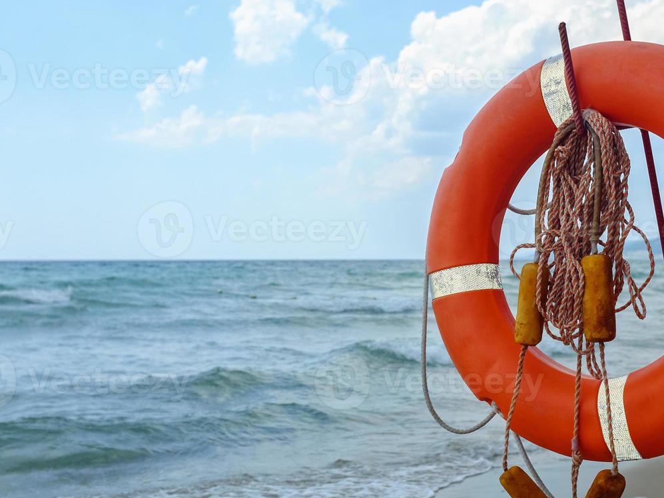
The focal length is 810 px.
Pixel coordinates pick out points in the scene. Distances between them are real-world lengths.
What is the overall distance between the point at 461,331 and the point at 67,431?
3781mm

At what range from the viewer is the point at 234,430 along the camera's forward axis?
5423mm

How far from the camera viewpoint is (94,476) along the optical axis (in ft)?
14.6

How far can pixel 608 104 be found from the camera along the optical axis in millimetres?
2032

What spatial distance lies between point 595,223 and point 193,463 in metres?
3.28

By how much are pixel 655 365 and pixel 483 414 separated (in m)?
3.77

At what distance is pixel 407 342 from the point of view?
9.66m

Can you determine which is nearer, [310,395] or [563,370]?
[563,370]

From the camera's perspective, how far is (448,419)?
211 inches

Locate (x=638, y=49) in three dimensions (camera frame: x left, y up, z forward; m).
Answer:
(-0.78, 0.51, 2.01)

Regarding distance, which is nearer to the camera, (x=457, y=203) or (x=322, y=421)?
(x=457, y=203)

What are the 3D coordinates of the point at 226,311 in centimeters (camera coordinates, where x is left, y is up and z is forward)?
(184, -110, 1430)

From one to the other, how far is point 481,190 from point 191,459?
3107mm

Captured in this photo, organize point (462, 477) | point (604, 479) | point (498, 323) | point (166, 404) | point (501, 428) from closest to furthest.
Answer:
point (604, 479) < point (498, 323) < point (462, 477) < point (501, 428) < point (166, 404)

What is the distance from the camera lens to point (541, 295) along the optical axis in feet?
6.43

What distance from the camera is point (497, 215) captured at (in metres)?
2.24

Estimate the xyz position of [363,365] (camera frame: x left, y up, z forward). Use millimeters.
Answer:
(-326, -1178, 8183)

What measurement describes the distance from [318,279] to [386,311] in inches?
438

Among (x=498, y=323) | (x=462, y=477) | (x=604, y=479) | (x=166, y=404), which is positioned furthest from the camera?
(x=166, y=404)

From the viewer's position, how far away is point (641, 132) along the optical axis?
7.39 feet

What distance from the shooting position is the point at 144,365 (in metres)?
8.35

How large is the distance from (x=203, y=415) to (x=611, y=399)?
4.21 metres

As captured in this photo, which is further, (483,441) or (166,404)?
(166,404)
